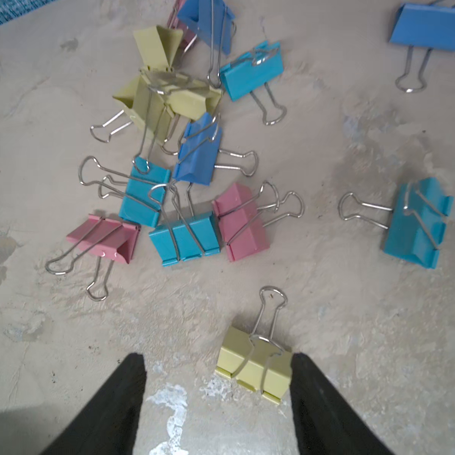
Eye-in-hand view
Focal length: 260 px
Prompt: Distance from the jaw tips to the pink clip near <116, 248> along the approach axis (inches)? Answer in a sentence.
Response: Along where the gripper points, the separation between its tips and the pink clip near <116, 248> is 4.5 inches.

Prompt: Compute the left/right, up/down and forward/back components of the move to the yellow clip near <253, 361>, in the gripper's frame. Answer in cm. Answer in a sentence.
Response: In the gripper's own frame, the offset from the fingertips to the yellow clip near <253, 361> is 2.3 centimetres to the right, 6.6 centimetres down and 5.4 centimetres forward.

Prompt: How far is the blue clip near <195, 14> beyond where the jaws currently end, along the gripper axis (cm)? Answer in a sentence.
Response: Along the gripper's pointing direction, the blue clip near <195, 14> lies ahead of the fingertips by 20.4 centimetres.

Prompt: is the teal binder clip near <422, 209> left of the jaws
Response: No

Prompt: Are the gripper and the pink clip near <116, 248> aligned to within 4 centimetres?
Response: No

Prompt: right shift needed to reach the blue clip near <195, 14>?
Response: No

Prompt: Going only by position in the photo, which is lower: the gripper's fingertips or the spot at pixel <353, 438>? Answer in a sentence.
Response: In the photo, the spot at pixel <353, 438> appears lower than the gripper's fingertips.

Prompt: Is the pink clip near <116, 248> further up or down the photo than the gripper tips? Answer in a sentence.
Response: In the photo, the pink clip near <116, 248> appears further up.

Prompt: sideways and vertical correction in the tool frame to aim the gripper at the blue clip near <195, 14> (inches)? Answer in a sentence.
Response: To center the blue clip near <195, 14> on the tool axis, the gripper moves 0.8 inches to the left and 5.5 inches up.

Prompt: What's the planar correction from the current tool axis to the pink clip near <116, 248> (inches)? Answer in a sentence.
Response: To center the pink clip near <116, 248> on the tool axis, the gripper moves 3.3 inches to the left and 0.8 inches down.

